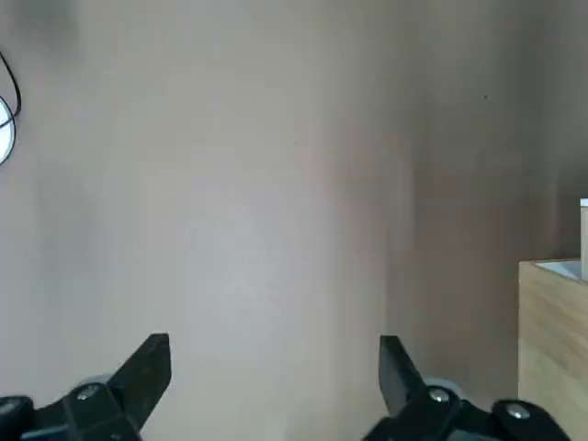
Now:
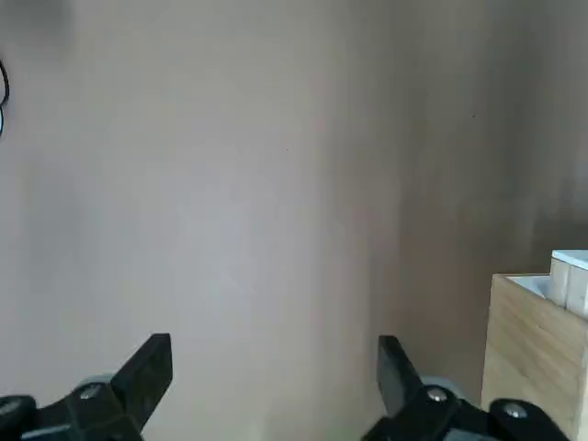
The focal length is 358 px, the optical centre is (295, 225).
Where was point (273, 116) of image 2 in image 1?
[279, 108]
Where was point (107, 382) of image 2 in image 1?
on the gripper
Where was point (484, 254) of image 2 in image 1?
[508, 241]
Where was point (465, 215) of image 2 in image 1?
[484, 200]
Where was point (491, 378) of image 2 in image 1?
[527, 376]
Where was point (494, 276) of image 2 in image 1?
[521, 263]
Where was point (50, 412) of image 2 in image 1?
on the gripper
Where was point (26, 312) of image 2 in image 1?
[37, 320]
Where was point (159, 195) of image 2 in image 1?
[167, 194]
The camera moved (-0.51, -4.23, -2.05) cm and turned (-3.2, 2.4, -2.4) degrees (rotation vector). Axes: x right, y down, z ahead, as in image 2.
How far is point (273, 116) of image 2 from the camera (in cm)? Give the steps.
Match in image 1: (279, 108)
Lens distortion: small
With the camera's turn undone = (279, 108) rotated by (3.2, -2.4, 2.4) degrees = (269, 84)
Parallax in y = 84 - 116 = -32 px
Pixels from centre = 84 - 225 = -141 px
Depth = (focal length * move down - pixels from centre * move ahead) / parallax = (358 * (-4.23) - (-141) * (-2.05)) / (-32) = (-1514.34 - 289.05) / (-32) = -1803.39 / (-32) = 56.4 cm
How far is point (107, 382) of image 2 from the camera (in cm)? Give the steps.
Match in image 1: it moves with the camera, so can't triangulate
Depth: about 10.6 cm
